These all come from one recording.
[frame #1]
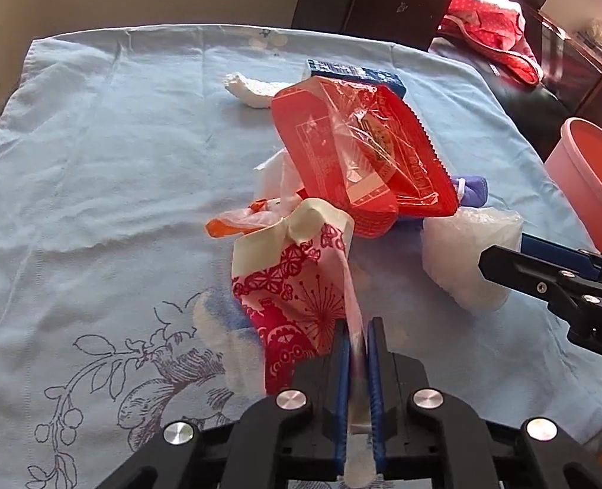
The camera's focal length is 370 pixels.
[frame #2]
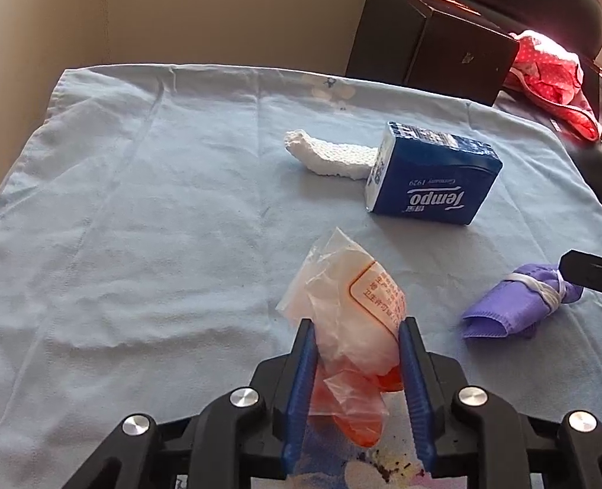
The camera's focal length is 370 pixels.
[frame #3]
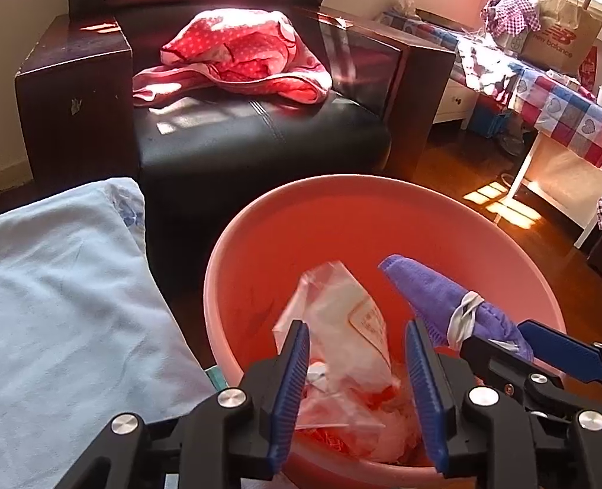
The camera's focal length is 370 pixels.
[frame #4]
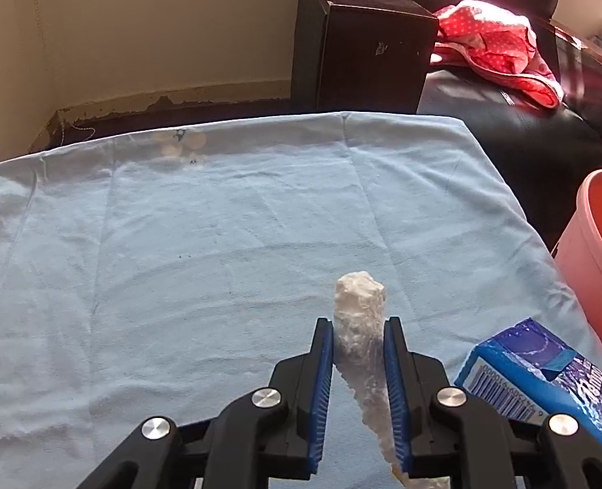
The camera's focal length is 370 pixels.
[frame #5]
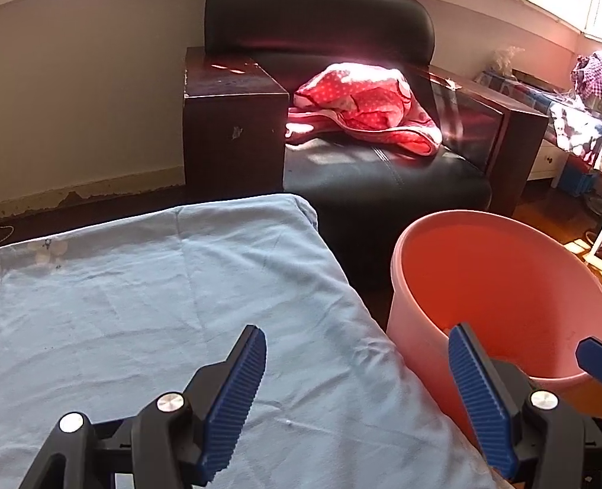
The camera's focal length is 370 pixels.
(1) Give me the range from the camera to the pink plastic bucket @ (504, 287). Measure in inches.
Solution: That's 14.8 inches.
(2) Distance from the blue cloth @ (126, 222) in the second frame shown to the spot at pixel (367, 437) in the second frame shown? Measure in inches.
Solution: Around 6.5 inches, point to point.
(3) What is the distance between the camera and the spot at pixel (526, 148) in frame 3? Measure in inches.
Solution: About 64.4 inches from the camera.
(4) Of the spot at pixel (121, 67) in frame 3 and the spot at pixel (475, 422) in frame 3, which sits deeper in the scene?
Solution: The spot at pixel (121, 67) in frame 3, it's more distant.
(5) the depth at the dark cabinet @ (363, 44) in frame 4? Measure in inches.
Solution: I'd estimate 19.6 inches.
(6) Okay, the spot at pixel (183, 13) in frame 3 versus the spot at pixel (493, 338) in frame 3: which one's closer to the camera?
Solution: The spot at pixel (493, 338) in frame 3 is the nearer one.
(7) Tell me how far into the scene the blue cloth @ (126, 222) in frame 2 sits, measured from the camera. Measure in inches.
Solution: The depth is 7.6 inches.
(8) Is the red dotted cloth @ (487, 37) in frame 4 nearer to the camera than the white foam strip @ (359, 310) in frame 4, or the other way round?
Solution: the white foam strip
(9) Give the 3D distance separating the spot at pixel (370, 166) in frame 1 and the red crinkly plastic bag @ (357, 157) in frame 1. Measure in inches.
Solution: About 0.3 inches apart.
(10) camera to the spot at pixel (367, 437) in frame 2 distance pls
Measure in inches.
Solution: Roughly 4.5 inches from the viewpoint.
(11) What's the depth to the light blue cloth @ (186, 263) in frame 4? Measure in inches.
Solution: It's 9.1 inches away.
